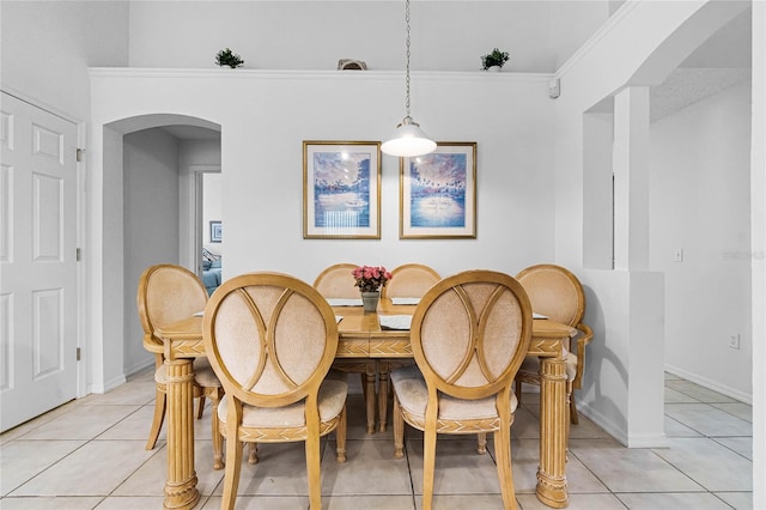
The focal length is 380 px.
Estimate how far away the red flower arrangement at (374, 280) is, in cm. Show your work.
Opposite edges: (352, 275), (392, 275)
Real size ≈ 22.0 cm
Apparent size = 392 − 352 = 40 px
Distance = focal length × real size / apparent size = 380 × 22.0 / 40 = 209.0 cm
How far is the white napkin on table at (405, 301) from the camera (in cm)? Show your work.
Opposite edges: (391, 301), (419, 301)
Real size ≈ 18.5 cm
Apparent size = 419 − 391 = 28 px
Distance = focal length × real size / apparent size = 380 × 18.5 / 28 = 251.1 cm
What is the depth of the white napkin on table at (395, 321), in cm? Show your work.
Opposite edges: (379, 322), (411, 322)
Real size ≈ 14.6 cm
Apparent size = 411 − 379 = 32 px
Distance = focal length × real size / apparent size = 380 × 14.6 / 32 = 173.4 cm
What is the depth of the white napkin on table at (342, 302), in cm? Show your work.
Opposite edges: (327, 302), (362, 302)
Real size ≈ 22.2 cm
Apparent size = 362 − 327 = 35 px
Distance = focal length × real size / apparent size = 380 × 22.2 / 35 = 241.0 cm
